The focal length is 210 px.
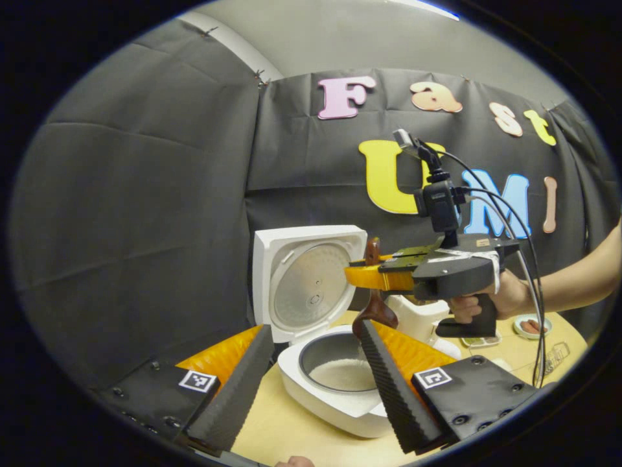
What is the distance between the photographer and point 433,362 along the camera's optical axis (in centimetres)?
7.2

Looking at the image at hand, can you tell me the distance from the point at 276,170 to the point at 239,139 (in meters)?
0.255

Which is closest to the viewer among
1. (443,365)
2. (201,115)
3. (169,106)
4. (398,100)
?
(443,365)

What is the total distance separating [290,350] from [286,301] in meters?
0.149

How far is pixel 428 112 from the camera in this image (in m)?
0.669

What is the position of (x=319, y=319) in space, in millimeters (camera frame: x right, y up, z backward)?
(19, -218, -425)

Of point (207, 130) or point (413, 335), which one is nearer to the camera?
point (413, 335)

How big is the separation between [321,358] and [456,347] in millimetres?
321

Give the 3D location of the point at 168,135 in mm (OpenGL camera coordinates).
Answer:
(-494, 386, -506)

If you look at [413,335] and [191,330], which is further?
[191,330]

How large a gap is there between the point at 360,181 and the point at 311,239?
56.9 cm

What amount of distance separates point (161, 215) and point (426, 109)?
1.170 metres

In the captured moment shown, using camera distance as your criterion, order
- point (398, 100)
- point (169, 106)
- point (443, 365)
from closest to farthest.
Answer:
point (443, 365)
point (169, 106)
point (398, 100)

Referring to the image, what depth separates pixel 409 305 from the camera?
1.803 feet

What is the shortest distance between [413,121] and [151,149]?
3.357ft

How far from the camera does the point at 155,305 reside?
19.07 inches

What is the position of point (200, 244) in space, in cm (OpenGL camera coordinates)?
(-40.5, -4.3, -68.0)

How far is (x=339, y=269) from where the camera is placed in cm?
42.9

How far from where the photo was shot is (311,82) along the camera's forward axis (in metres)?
0.829

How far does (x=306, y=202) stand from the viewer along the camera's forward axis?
0.858 m

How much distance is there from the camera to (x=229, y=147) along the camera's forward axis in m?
0.783

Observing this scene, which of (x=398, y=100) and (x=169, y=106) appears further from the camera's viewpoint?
(x=398, y=100)

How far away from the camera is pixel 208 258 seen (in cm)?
70.8
